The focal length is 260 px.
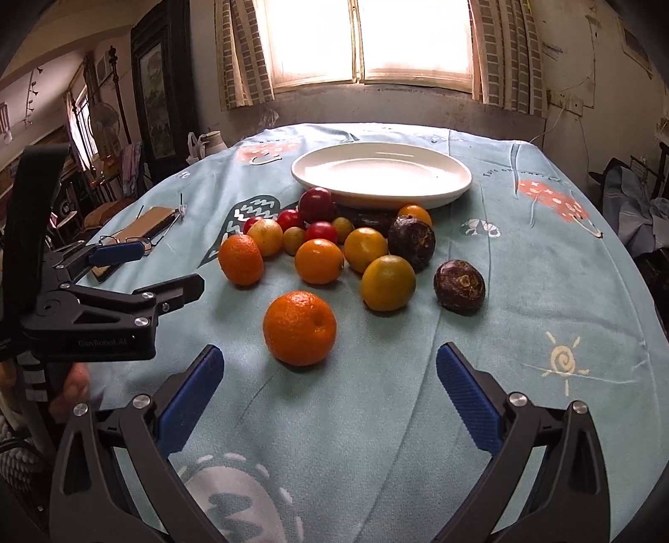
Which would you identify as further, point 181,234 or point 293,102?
point 293,102

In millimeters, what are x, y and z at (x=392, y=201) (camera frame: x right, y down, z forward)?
(58, -71, 249)

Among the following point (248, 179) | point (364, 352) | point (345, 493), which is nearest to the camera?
point (345, 493)

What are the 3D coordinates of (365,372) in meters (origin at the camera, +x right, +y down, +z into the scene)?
(0.019, 0.062, 0.149)

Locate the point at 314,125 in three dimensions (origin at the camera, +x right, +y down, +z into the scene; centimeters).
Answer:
(-6.5, -48.7, 76.1)

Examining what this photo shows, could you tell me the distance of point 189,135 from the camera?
1116 millimetres

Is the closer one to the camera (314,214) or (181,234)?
(314,214)

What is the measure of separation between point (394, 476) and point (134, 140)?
2.455 m

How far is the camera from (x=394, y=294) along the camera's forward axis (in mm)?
171

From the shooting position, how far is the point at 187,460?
10.0cm

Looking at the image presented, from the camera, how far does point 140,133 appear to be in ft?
4.496

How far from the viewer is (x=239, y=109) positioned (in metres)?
1.257

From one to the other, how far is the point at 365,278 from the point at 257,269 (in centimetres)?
9.0

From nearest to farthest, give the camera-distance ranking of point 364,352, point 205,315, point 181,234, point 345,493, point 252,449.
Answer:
point 345,493 → point 252,449 → point 364,352 → point 205,315 → point 181,234

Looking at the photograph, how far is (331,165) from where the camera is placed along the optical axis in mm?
407

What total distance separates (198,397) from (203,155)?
4.144 ft

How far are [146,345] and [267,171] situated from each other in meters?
0.411

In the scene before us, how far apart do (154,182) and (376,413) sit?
7.359 ft

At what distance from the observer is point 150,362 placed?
0.501 feet

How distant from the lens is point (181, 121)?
48.42 inches

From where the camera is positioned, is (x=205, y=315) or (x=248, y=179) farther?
(x=248, y=179)

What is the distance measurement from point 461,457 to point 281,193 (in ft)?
1.226

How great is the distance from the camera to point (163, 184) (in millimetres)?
461
